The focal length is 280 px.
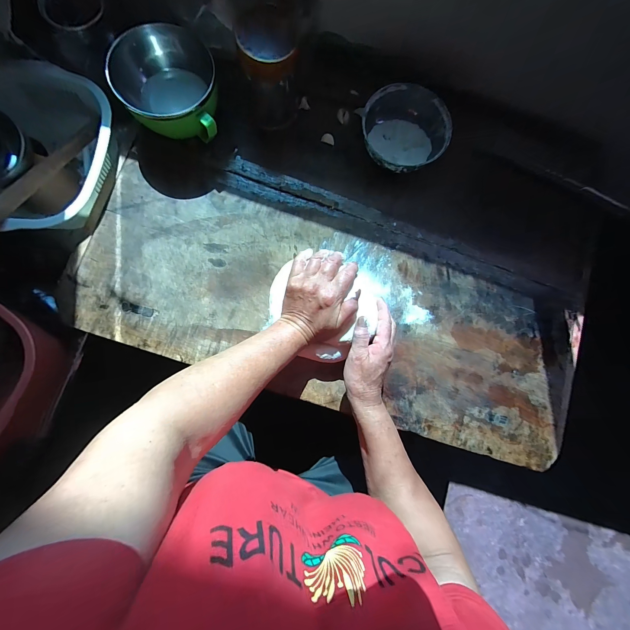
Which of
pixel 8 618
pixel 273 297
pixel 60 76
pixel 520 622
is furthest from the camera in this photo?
pixel 520 622

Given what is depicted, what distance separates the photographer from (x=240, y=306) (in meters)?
0.44

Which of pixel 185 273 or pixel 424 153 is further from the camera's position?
pixel 424 153

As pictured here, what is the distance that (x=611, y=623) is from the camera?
0.96m

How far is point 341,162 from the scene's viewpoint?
478mm

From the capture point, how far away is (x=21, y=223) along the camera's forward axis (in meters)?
0.40

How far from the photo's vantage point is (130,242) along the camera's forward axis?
435mm

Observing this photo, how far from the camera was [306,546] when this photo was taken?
220mm

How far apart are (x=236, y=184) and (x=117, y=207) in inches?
7.55

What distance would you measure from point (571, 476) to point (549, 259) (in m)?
0.94

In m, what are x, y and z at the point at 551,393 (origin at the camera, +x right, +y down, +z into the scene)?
(0.392, 0.130, 0.460)

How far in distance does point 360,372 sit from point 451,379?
0.20 metres

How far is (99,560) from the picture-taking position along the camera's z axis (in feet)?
0.42

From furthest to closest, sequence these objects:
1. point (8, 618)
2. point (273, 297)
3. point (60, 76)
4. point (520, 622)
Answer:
point (520, 622) > point (60, 76) > point (273, 297) > point (8, 618)

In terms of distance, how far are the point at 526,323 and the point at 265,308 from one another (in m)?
0.44

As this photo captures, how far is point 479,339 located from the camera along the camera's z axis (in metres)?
0.46

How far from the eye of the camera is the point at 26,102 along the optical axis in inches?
18.09

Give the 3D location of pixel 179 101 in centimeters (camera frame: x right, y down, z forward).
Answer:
(-21.9, -34.4, 44.7)

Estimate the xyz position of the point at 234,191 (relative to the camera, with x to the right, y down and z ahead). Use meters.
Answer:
(-0.132, -0.205, 0.457)

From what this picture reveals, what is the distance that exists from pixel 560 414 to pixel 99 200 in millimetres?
820

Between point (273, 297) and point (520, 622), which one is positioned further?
point (520, 622)

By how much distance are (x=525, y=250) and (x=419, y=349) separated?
0.35 m
